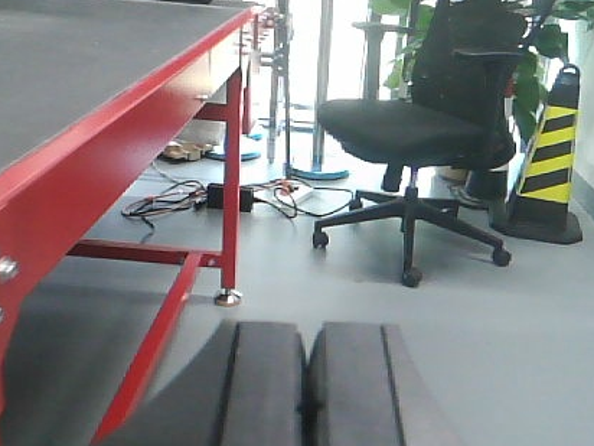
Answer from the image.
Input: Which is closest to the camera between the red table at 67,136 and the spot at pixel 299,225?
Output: The red table at 67,136.
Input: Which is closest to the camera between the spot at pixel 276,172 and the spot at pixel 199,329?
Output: The spot at pixel 199,329.
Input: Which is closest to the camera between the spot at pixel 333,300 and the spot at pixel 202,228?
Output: The spot at pixel 333,300.
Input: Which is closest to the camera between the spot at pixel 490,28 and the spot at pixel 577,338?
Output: The spot at pixel 577,338.
